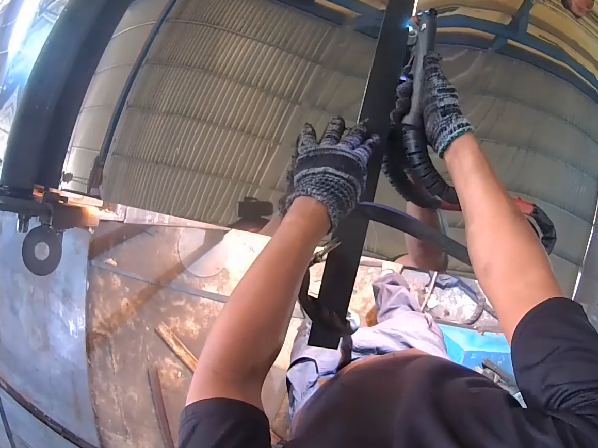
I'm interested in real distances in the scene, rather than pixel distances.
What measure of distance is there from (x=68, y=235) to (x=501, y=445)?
206.5cm

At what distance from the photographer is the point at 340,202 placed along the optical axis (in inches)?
15.93

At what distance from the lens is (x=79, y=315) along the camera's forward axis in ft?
4.992

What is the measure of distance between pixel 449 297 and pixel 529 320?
1.253 metres

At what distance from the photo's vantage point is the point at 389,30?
49.8cm

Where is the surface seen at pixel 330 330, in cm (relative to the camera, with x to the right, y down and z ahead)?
(5.0, 17.9, 51.1)

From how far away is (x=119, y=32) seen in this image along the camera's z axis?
593 mm

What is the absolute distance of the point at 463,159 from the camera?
37.9cm

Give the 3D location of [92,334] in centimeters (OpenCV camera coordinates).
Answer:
(-128.7, 63.7, 154.3)

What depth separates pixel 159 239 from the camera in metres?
1.493

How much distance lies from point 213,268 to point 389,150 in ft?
3.674

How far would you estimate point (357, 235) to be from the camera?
0.496 metres

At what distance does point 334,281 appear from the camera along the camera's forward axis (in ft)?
1.633

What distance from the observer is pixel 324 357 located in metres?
0.613

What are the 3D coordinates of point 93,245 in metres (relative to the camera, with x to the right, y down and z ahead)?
(-1.197, 0.106, 1.547)

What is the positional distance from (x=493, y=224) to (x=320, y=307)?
0.294 meters
